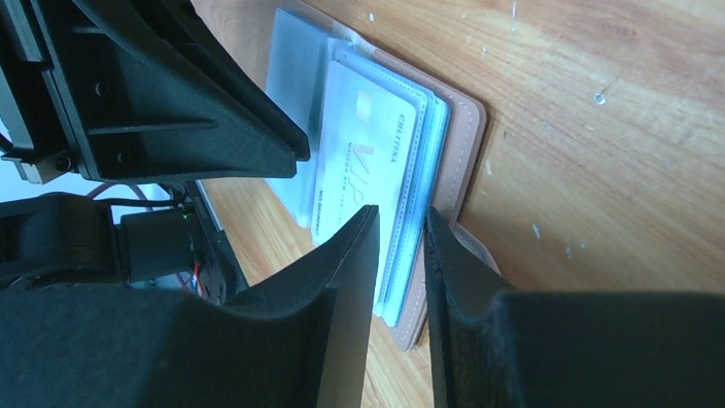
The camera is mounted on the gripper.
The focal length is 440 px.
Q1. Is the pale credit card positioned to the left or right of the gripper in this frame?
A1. left

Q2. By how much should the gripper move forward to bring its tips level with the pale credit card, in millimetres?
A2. 36

